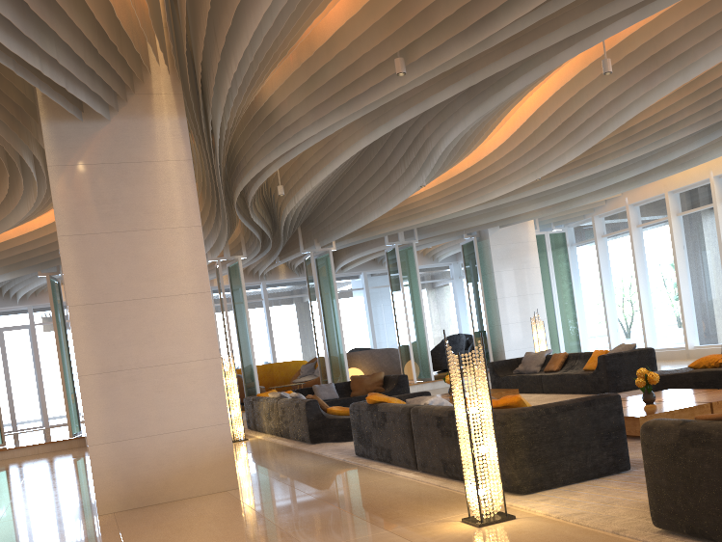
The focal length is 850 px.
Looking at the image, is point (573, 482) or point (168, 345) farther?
point (168, 345)

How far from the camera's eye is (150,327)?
8.02 metres

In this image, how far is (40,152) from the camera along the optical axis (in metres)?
9.99

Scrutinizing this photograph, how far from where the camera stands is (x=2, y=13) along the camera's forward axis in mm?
5881

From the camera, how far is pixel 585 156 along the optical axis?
14.0 meters

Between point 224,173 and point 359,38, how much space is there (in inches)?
177

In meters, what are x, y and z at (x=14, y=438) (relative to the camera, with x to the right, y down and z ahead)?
(-7.95, 3.88, 20.26)

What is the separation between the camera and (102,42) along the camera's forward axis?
24.0ft

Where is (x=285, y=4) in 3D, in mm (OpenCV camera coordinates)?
(-547, -1977, 6676)

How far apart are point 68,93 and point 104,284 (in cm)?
166

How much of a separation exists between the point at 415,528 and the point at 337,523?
751mm

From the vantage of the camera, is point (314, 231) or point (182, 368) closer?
point (182, 368)

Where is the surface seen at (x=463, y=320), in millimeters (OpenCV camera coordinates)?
(3326, 1611, 27660)

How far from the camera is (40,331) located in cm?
2400

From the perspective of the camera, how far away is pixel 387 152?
12.6m

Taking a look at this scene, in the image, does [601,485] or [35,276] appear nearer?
[601,485]

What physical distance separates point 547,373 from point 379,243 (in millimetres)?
8288

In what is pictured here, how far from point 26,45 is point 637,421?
5631 mm

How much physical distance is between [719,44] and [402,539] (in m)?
5.99

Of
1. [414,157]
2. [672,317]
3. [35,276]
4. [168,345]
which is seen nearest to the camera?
[168,345]

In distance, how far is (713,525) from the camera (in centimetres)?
370

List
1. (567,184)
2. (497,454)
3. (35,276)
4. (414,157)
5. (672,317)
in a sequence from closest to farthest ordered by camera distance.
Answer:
(497,454), (414,157), (567,184), (672,317), (35,276)

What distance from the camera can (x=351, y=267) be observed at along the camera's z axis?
25.2 meters
